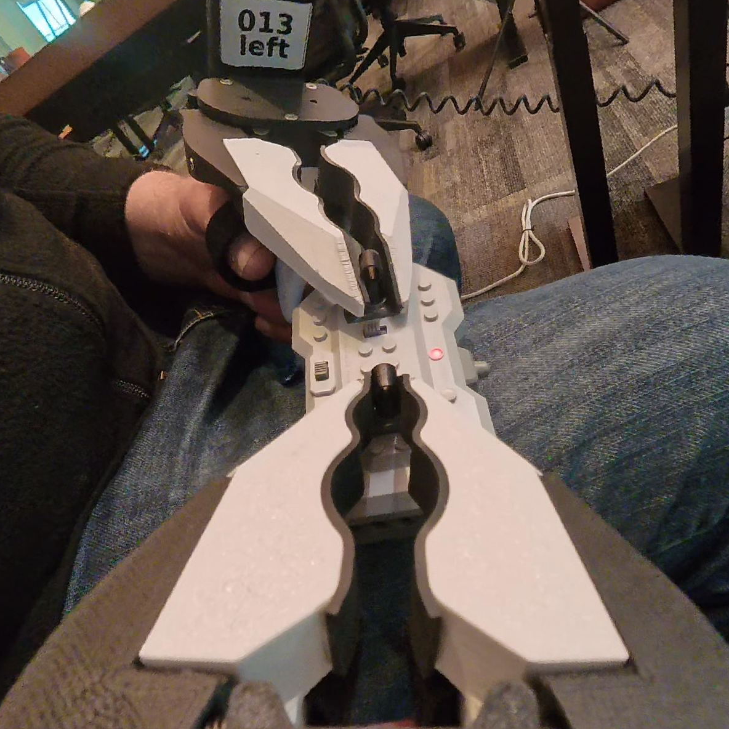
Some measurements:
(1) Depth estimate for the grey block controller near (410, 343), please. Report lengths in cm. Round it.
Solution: about 17 centimeters
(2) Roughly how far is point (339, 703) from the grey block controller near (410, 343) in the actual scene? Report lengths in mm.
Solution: about 122 millimeters
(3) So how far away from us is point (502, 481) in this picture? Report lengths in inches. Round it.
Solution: about 4 inches
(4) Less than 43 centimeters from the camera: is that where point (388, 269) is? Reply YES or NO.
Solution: YES
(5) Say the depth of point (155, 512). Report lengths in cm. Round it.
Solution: about 20 centimeters
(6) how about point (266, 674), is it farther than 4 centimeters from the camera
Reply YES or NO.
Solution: YES
